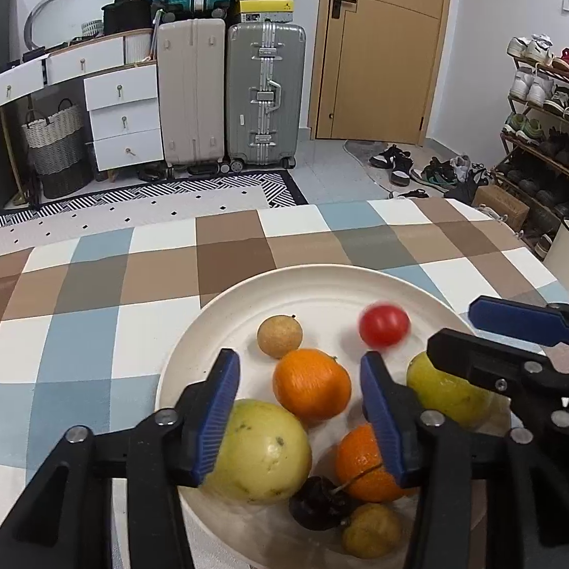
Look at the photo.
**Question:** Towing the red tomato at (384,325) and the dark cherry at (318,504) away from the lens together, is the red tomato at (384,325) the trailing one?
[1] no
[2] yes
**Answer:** 1

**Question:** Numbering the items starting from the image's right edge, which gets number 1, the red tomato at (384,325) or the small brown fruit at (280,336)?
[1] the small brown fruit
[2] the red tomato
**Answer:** 2

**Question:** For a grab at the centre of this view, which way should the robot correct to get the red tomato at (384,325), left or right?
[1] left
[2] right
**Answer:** 2

